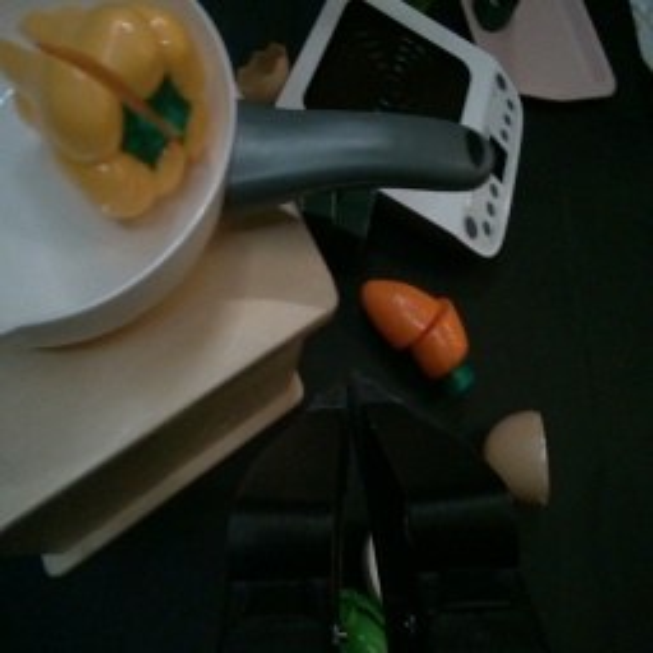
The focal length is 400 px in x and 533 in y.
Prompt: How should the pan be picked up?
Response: By its handle, keeping it level.

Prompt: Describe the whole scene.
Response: A black gripper points into a dimly lit scene of toy kitchen things on a dark surface. A white pan with a yellow toy pepper in it sits on a beige stand at the left, with a white and black toy cooktop behind its handle. An orange toy carrot and a toy eggshell half lie on the surface in front of the gripper.

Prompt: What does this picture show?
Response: It shows a robot gripper above a dark surface with toy kitchen items, including a pan, a toy carrot, a yellow toy pepper and a toy stove.

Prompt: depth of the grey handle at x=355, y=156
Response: 5.1 in

